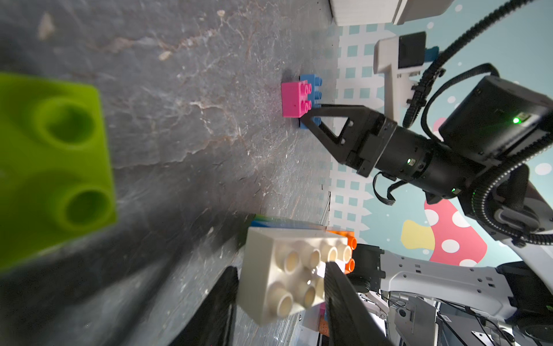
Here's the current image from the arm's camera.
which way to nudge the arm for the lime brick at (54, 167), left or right left
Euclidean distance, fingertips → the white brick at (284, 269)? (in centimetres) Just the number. 1.1
